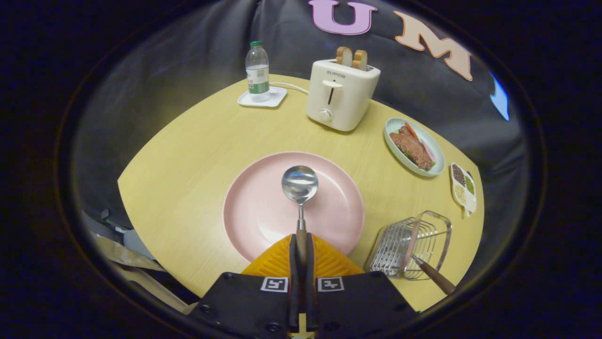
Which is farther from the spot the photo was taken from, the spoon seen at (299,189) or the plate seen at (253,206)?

the plate

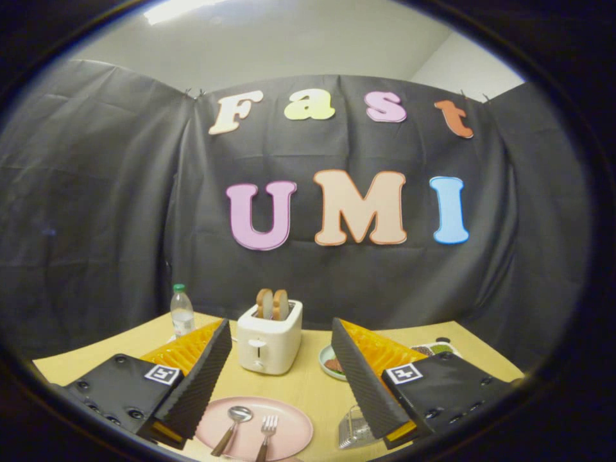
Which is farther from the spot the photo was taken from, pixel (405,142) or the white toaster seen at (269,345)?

pixel (405,142)

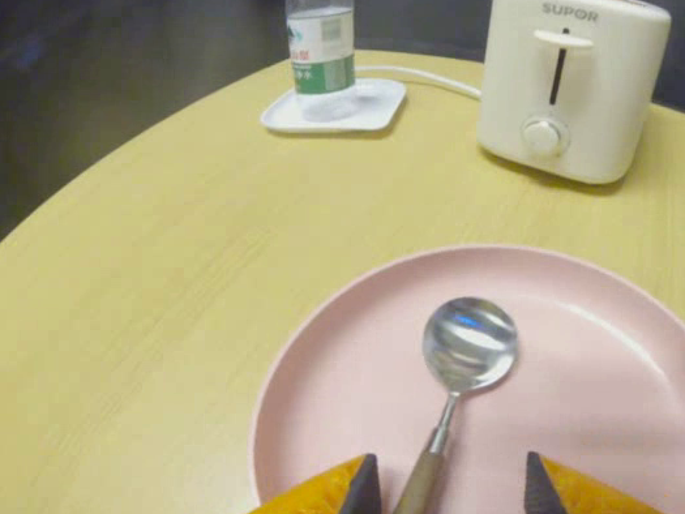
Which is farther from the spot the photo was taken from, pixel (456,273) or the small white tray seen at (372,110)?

the small white tray seen at (372,110)

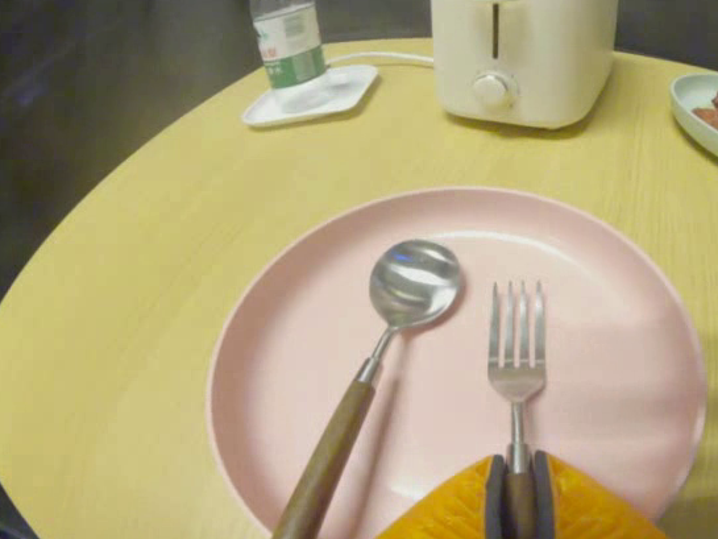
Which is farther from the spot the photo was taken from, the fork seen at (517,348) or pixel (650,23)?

pixel (650,23)

